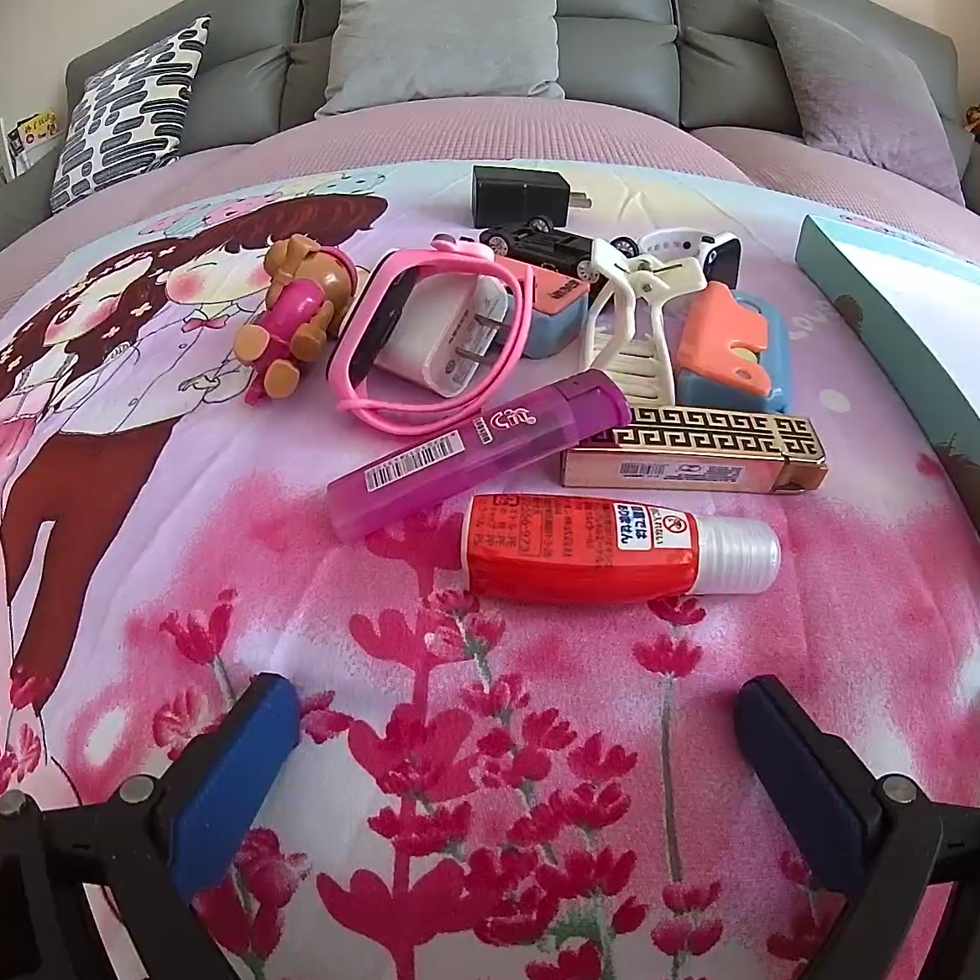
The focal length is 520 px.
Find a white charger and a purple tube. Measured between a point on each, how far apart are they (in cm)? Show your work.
White charger: at (432, 332), depth ≈ 14.6 cm
Purple tube: at (475, 451), depth ≈ 12.4 cm
Gap in the image plane ≈ 4.3 cm
Depth gap = 14.6 − 12.4 = 2.2 cm
Straight-line distance = √(gap in the image plane² + depth gap²) = √(4.3² + 2.2²) = 4.8 cm
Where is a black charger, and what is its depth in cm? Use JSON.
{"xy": [521, 194], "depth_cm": 23.0}
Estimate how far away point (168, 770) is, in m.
0.066
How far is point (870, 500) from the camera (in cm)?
13.7
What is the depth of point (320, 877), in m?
0.079
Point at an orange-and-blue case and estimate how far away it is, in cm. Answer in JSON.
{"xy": [734, 348], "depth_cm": 15.7}
